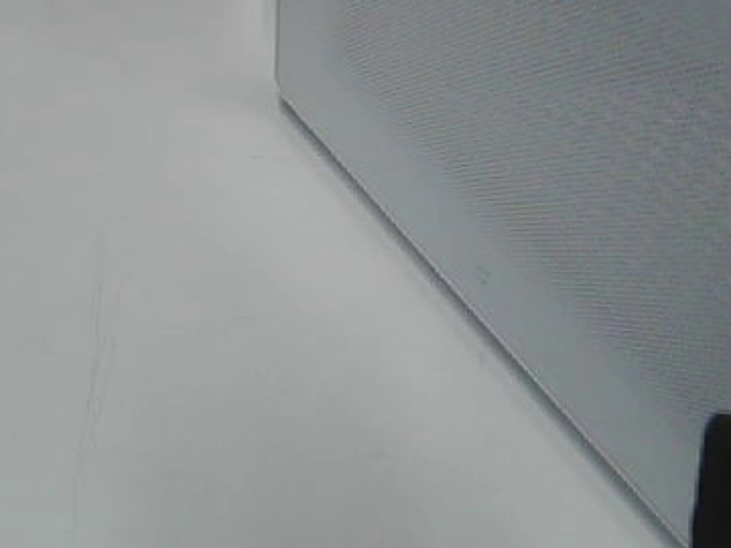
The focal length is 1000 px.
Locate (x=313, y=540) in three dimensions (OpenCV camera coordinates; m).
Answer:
(-0.020, 0.105, 0.394)

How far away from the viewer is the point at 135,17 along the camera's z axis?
23.65 inches

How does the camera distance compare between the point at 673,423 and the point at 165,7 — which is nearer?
the point at 673,423

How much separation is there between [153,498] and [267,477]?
46mm

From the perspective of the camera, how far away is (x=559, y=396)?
439 mm

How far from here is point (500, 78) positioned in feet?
1.248

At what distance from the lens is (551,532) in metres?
0.406

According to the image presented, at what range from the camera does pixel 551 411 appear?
1.453ft

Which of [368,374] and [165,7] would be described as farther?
[165,7]

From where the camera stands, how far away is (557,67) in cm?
35.3

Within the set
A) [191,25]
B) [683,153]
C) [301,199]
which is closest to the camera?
[683,153]

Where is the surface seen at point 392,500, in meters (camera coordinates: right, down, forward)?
(0.011, 0.092, 0.409)

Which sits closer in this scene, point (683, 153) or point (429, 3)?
point (683, 153)

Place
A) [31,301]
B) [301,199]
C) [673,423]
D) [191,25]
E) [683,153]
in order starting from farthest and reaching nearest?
[191,25] > [301,199] > [31,301] > [673,423] > [683,153]

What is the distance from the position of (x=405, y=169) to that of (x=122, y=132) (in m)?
0.166

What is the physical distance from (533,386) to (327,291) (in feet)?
0.341

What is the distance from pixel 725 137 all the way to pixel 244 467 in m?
0.225

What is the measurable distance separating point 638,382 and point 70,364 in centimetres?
23.8

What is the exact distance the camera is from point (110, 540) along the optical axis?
1.267 ft

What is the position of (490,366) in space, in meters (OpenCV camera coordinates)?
(0.056, 0.042, 0.456)

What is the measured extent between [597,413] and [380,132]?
161 millimetres

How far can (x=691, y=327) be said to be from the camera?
0.347 meters

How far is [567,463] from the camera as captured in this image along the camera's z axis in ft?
1.400
